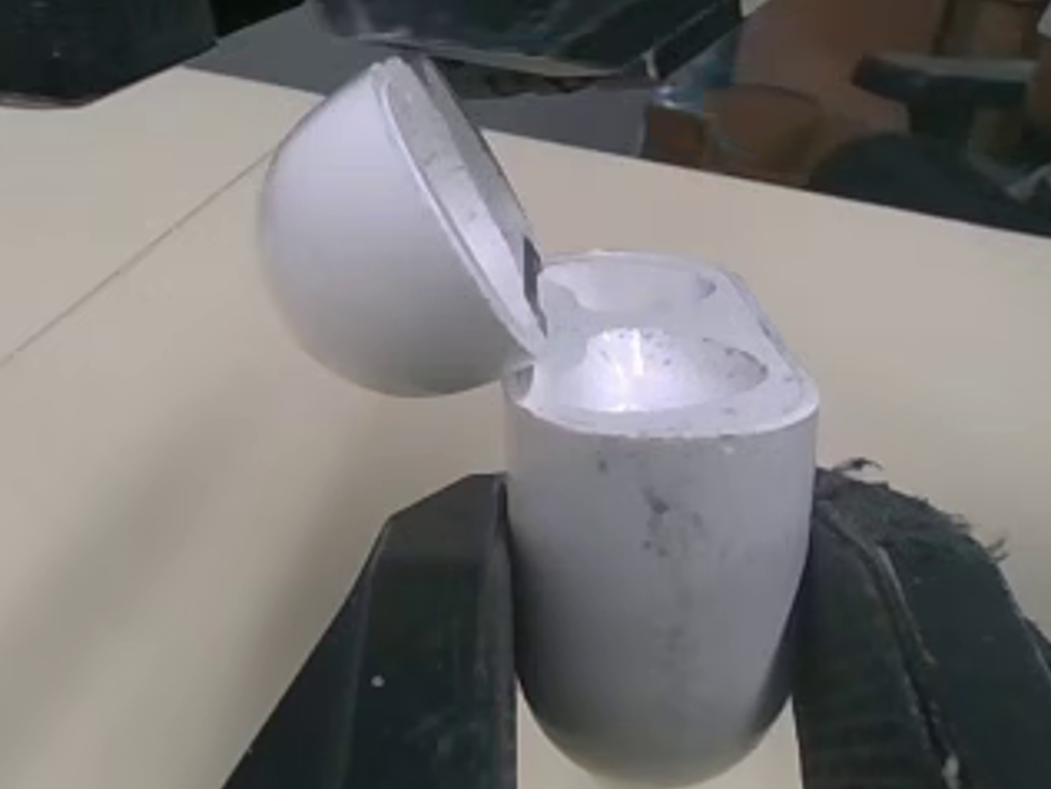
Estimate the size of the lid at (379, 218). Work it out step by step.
Actual size ≈ 2.1 cm
Edges: (318, 108), (473, 387)
Apparent size = √((473 - 318)² + (387 - 108)²) = 319 px
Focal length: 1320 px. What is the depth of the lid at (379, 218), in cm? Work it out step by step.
Depth = focal length × actual size / apparent size = 1320 × 2.1 / 319 = 8.7 cm
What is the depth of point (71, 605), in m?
0.319
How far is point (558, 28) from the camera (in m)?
0.100
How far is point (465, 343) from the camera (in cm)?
8.8
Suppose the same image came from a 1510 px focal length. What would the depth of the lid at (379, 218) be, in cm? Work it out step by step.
Depth = focal length × actual size / apparent size = 1510 × 2.1 / 319 = 9.9 cm
